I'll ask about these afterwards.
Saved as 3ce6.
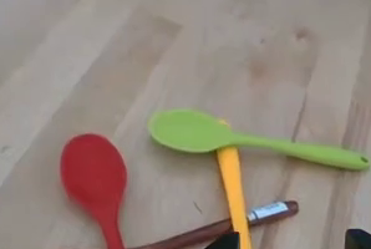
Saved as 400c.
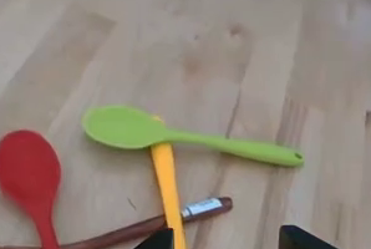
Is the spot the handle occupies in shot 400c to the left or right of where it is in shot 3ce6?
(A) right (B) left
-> B
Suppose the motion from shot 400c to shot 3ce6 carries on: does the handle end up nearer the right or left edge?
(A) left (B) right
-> B
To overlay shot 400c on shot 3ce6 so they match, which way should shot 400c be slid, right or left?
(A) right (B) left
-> A
